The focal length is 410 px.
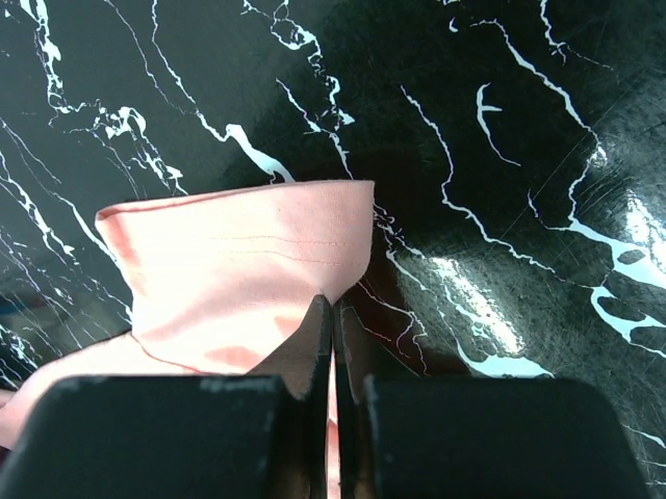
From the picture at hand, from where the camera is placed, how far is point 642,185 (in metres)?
0.117

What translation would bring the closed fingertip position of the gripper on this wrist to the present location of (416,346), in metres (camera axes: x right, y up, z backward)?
(0.037, -0.022, -0.031)

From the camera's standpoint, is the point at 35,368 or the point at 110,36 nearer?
the point at 110,36

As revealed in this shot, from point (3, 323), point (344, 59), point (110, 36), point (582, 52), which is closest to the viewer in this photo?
point (582, 52)

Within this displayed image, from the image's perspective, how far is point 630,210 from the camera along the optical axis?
12.1 cm

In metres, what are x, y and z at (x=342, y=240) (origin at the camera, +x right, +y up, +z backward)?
(0.002, 0.005, -0.149)

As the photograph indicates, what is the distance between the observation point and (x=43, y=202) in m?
0.264

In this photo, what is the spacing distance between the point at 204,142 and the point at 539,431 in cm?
18.0

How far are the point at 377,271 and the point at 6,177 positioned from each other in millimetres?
265

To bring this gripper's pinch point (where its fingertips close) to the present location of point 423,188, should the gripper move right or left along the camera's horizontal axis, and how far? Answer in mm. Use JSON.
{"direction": "right", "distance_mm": 33}

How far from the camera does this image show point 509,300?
0.151 metres

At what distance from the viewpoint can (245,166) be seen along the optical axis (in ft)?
0.584

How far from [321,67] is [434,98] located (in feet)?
0.138

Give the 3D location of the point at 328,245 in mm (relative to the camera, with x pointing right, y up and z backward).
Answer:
(-3, 3, -150)

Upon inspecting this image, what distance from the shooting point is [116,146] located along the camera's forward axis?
0.209 metres

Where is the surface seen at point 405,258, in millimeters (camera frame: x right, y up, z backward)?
(27, -2, -163)

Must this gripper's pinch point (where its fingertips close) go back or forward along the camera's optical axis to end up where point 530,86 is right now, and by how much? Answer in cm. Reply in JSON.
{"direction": "back", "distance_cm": 3.1}

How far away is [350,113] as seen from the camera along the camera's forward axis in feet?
0.479

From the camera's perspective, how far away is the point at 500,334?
15.9cm

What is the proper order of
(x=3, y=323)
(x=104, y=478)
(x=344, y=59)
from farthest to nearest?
(x=3, y=323)
(x=344, y=59)
(x=104, y=478)

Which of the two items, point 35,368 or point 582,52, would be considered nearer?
point 582,52

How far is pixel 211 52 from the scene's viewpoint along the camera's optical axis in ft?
0.524

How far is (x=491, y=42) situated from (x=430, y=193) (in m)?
0.051

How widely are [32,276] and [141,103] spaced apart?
219mm

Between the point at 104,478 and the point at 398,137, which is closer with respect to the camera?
the point at 104,478

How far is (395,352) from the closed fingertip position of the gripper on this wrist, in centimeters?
5.4

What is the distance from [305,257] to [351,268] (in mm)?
18
